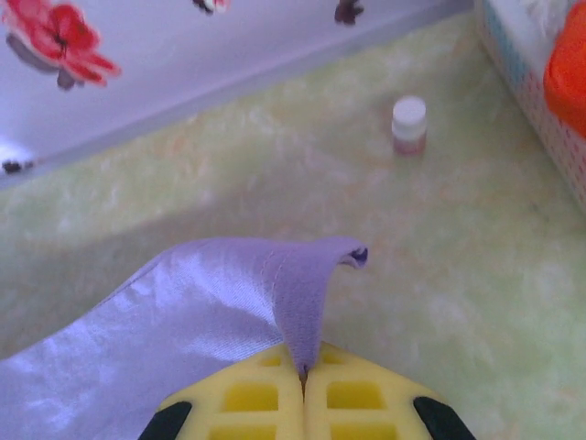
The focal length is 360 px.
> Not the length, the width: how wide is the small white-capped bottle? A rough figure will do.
My estimate is 1 inch.
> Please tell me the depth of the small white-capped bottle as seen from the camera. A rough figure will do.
11 inches from the camera.
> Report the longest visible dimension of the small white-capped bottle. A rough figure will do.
around 2 inches
